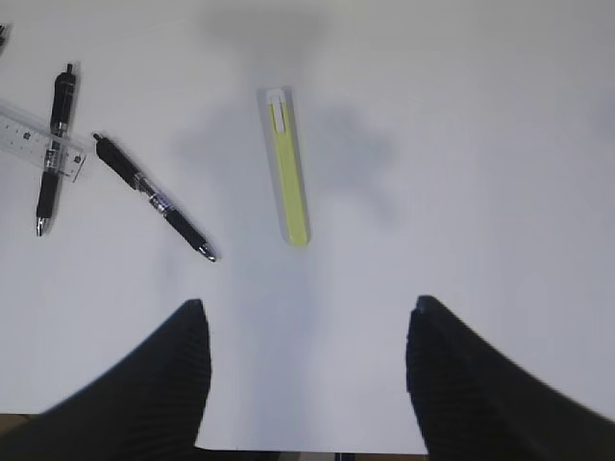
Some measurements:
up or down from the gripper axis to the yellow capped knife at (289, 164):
down
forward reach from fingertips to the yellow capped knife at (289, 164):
10.1 inches
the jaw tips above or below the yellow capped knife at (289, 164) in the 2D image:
below
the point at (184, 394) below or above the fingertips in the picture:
below
